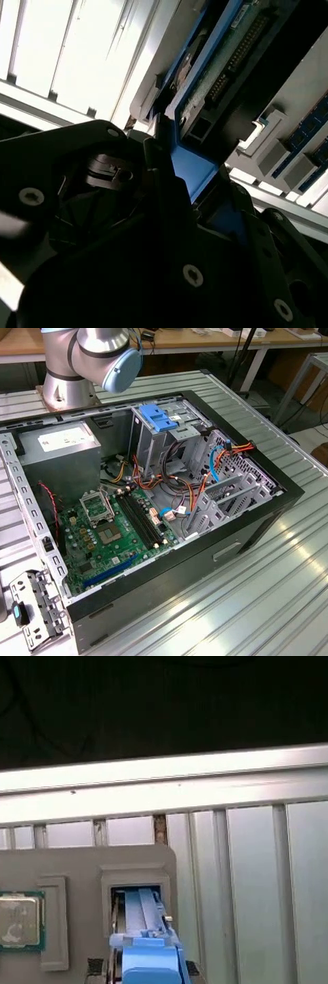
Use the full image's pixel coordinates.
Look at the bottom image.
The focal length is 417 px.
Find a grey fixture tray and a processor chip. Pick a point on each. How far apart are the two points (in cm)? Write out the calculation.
Grey fixture tray: at (68, 870), depth ≈ 27.2 cm
Processor chip: at (15, 920), depth ≈ 26.0 cm
Gap in the image plane ≈ 4.4 cm
Depth gap = 27.2 - 26.0 = 1.2 cm
Straight-line distance = √(gap in the image plane² + depth gap²) = √(4.4² + 1.2²) = 4.6 cm
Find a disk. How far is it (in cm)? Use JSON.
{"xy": [152, 973], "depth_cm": 12.2}
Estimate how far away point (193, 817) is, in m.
0.279
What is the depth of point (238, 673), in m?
1.113
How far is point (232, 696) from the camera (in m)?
1.114
